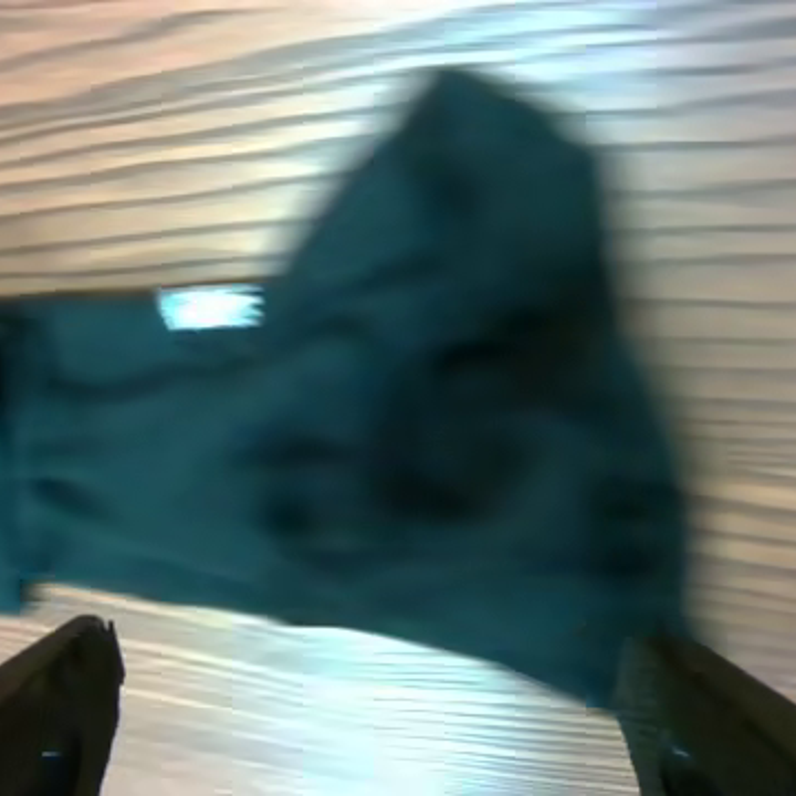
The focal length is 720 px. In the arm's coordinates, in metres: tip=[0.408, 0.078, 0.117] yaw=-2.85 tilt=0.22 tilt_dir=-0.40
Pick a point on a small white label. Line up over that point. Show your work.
Small white label: pixel (208, 306)
Going straight down, the gripper lands at: (439, 396)
Error right in the image ≈ -0.071 m
Error up in the image ≈ 0.024 m
Image right, in the arm's axes = (cos(yaw), sin(yaw)) = (cos(-2.85), sin(-2.85)) = (-0.958, -0.287)
Image up, in the arm's axes = (-sin(yaw), cos(yaw)) = (0.287, -0.958)
Move = error right * image right + error up * image up = -0.071 * (-0.958, -0.287) + 0.024 * (0.287, -0.958) = (0.075, -0.003) m
Goal = tip + move = (0.408, 0.078) + (0.075, -0.003) = (0.483, 0.075) m
Length of the move = sqrt(0.075^2 + (-0.003)^2) = 0.075 m
Already lined up (within 0.02 m)? 0.075 >= 0.02, so no
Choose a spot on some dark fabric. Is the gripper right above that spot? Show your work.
Dark fabric: pixel (376, 465)
Going straight down, the gripper lands at: (439, 396)
Error right in the image ≈ -0.018 m
Error up in the image ≈ -0.022 m
Image right, in the arm's axes = (cos(yaw), sin(yaw)) = (cos(-2.85), sin(-2.85)) = (-0.958, -0.287)
Image up, in the arm's axes = (-sin(yaw), cos(yaw)) = (0.287, -0.958)
Move = error right * image right + error up * image up = -0.018 * (-0.958, -0.287) + (-0.022) * (0.287, -0.958) = (0.011, 0.026) m
Goal = tip + move = (0.408, 0.078) + (0.011, 0.026) = (0.419, 0.104) m
Length of the move = sqrt(0.011^2 + 0.026^2) = 0.028 m
Lined up (within 0.02 m)? 0.028 >= 0.02, so no
